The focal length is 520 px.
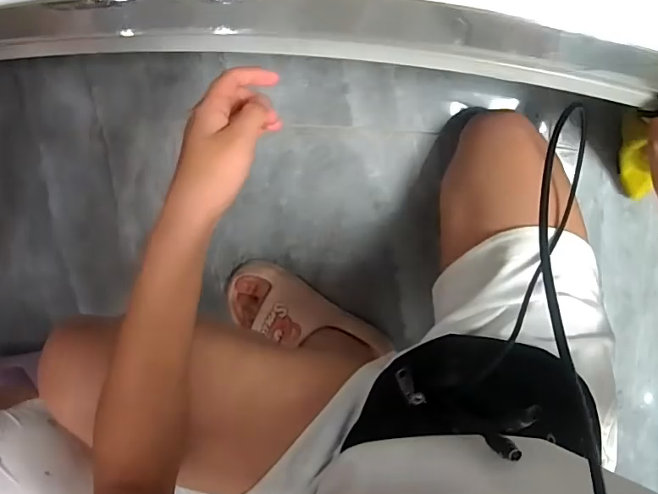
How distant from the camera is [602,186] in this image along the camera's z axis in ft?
2.19

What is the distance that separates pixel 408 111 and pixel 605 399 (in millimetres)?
413

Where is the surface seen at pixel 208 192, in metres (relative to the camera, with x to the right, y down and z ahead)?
(-0.077, -0.035, 0.325)

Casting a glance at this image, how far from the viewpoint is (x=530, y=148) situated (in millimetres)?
528

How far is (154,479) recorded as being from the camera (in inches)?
13.69

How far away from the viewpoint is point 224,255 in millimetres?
700

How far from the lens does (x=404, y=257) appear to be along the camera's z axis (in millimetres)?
693

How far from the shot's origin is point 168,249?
1.058ft

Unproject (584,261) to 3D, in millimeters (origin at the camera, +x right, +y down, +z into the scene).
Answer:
(258, 14, 482)

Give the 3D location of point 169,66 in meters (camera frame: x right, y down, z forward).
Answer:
(-0.208, -0.235, 0.630)

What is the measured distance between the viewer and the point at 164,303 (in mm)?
325

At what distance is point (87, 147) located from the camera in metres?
0.66

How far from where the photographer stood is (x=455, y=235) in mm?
546
